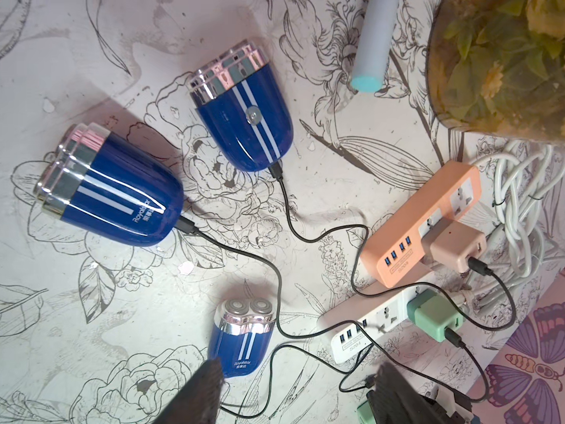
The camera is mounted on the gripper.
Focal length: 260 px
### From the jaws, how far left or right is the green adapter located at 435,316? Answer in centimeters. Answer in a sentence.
The left/right displacement of the green adapter located at 435,316 relative to the tool tip is 15.4 cm right.

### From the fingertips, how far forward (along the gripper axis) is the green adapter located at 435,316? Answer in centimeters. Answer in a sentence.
The axial distance from the jaws to the green adapter located at 435,316 is 16.1 cm.

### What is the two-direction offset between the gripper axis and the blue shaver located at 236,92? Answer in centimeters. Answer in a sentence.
Aiming the tool tip at the blue shaver located at 236,92 without moving forward requires 3.9 cm left and 8.5 cm up.

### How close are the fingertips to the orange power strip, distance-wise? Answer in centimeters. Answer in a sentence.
Measured from the fingertips, the orange power strip is 26.7 cm away.

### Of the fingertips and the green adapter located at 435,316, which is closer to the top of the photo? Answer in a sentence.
The green adapter located at 435,316 is nearer the top of the photo than the fingertips.

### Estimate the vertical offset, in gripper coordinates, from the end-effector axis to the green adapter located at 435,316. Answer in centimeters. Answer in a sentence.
For the arm to point straight at the green adapter located at 435,316, its up/down shift in gripper coordinates is 13.0 cm down.

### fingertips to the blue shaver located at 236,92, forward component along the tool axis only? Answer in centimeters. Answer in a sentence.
Projected onto the approach axis, the distance from the fingertips to the blue shaver located at 236,92 comes to 11.6 cm.

